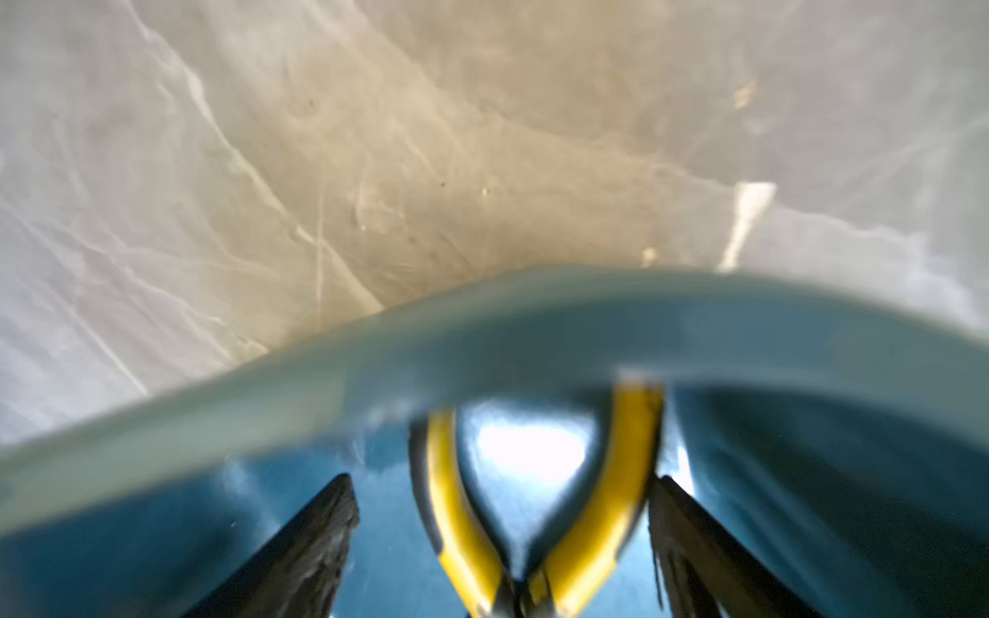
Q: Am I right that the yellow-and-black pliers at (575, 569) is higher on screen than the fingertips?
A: no
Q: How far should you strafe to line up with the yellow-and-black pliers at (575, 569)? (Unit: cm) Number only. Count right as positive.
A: 2
